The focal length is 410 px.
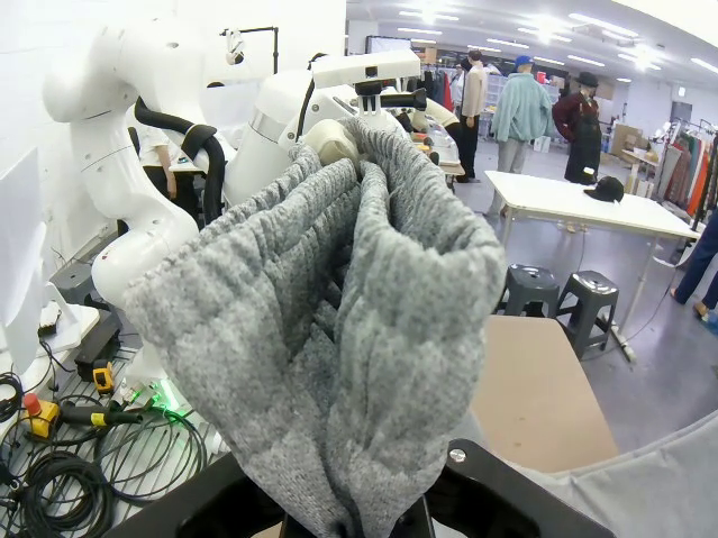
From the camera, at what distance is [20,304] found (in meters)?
0.611

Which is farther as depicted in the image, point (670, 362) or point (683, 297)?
point (683, 297)

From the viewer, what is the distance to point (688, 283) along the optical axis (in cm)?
225.4

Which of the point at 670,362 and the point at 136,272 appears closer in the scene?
the point at 136,272

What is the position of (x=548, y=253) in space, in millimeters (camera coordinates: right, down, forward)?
(1584, -139, 3155)

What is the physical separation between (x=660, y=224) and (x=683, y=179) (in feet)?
9.301

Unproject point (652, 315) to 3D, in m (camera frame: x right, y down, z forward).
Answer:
(2.050, 0.306, 2.318)

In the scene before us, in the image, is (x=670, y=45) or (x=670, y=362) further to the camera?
(x=670, y=45)

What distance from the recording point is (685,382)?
171.4 centimetres

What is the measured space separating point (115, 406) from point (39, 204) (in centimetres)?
68.0

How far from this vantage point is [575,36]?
4.721 metres

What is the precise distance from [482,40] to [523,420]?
6.702 meters

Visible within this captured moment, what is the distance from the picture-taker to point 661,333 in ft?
6.981

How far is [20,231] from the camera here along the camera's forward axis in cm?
70.0

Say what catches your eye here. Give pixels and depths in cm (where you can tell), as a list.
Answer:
- training pants (338, 338)
- black cap (607, 189): 180.3 cm
- white table (584, 202): 178.8 cm
- brown table (539, 383): 69.1 cm

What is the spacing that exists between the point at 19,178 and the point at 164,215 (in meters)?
0.430

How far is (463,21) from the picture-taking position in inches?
213.91

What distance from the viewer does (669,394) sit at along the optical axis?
5.435ft
